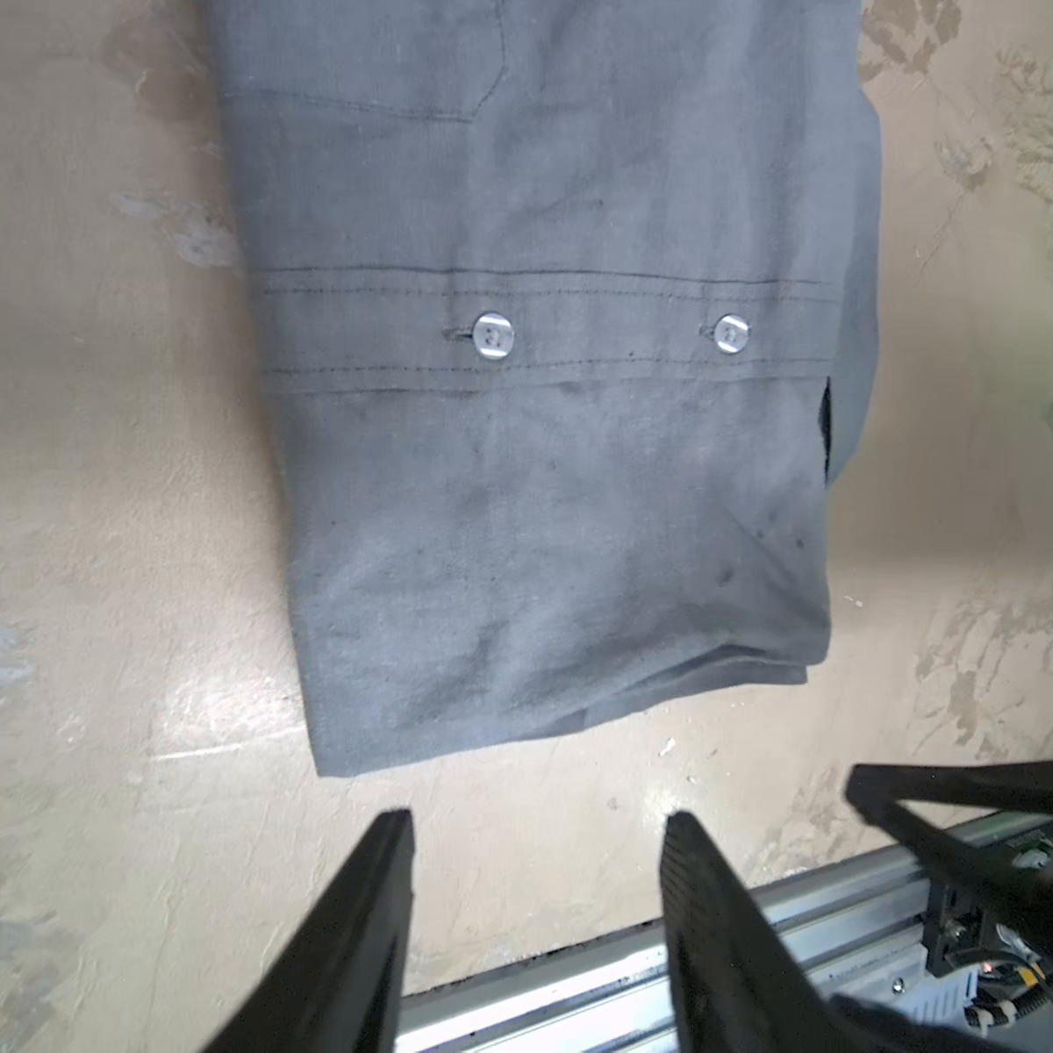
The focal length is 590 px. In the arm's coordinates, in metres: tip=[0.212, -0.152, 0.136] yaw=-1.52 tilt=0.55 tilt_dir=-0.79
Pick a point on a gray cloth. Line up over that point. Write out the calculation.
Gray cloth: at (606, 169)
Going straight down, the gripper lands at: (400, 655)
Gap right in the picture: about 0.058 m
Gap up in the picture: about 0.134 m
Picture right, in the arm's axes = (cos(yaw), sin(yaw)) = (cos(-1.52), sin(-1.52)) = (0.051, -0.999)
Picture up, in the arm's axes = (-sin(yaw), cos(yaw)) = (0.999, 0.051)
Move = gap right * picture right + gap up * picture up = 0.058 * (0.051, -0.999) + 0.134 * (0.999, 0.051) = (0.137, -0.051) m
Goal = tip + move = (0.212, -0.152) + (0.137, -0.051) = (0.349, -0.203) m
Distance to move = sqrt(0.137^2 + (-0.051)^2) = 0.146 m
Lined up before the move (within 0.02 m)? 0.146 >= 0.02, so no
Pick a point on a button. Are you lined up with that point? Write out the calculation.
Button: at (495, 334)
Going straight down, the gripper lands at: (400, 655)
Gap right in the picture: about 0.025 m
Gap up in the picture: about 0.089 m
Picture right, in the arm's axes = (cos(yaw), sin(yaw)) = (cos(-1.52), sin(-1.52)) = (0.051, -0.999)
Picture up, in the arm's axes = (-sin(yaw), cos(yaw)) = (0.999, 0.051)
Move = gap right * picture right + gap up * picture up = 0.025 * (0.051, -0.999) + 0.089 * (0.999, 0.051) = (0.090, -0.020) m
Goal = tip + move = (0.212, -0.152) + (0.090, -0.020) = (0.302, -0.172) m
Distance to move = sqrt(0.090^2 + (-0.020)^2) = 0.092 m
Lined up (within 0.02 m)? 0.092 >= 0.02, so no
